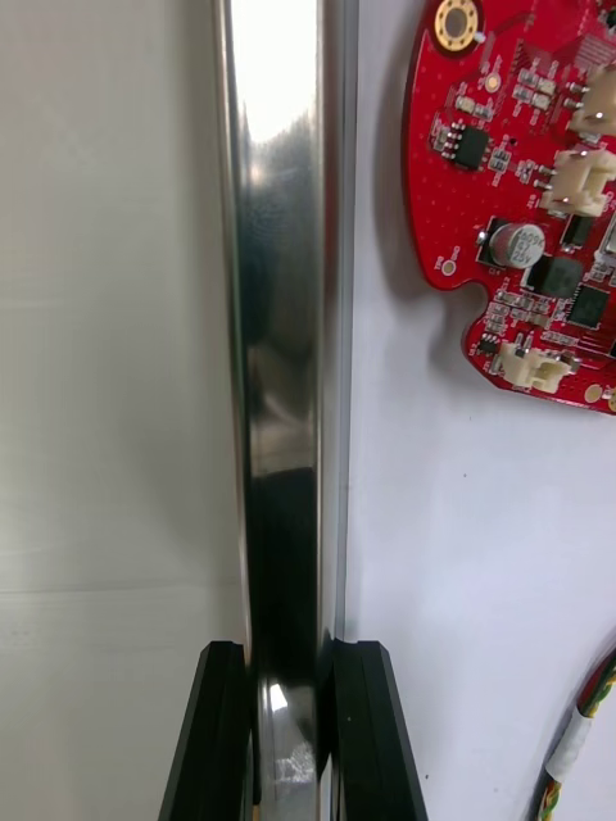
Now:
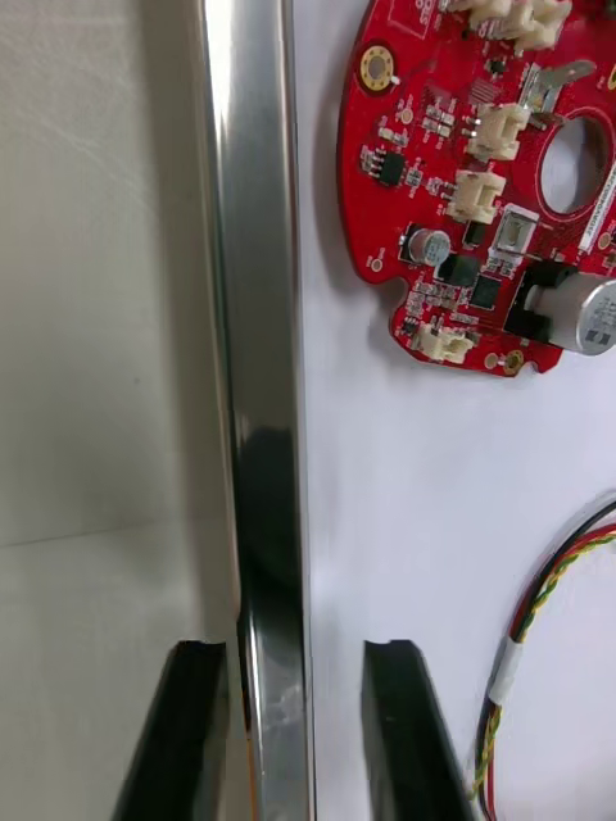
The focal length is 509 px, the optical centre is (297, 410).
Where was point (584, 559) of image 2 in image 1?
out of view
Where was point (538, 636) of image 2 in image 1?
out of view
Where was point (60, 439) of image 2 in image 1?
out of view
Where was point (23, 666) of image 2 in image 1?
out of view
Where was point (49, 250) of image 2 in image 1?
out of view
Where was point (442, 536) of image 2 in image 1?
out of view
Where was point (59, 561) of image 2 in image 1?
out of view
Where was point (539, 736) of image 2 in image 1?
out of view
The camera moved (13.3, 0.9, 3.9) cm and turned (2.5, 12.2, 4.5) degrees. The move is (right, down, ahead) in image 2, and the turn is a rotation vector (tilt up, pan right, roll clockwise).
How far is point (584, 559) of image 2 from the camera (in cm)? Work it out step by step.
In image 1: out of view, so can't triangulate
Estimated depth ~ 16.0 cm
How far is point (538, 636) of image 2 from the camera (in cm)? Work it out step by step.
In image 1: out of view, so can't triangulate
Estimated depth ~ 16.4 cm
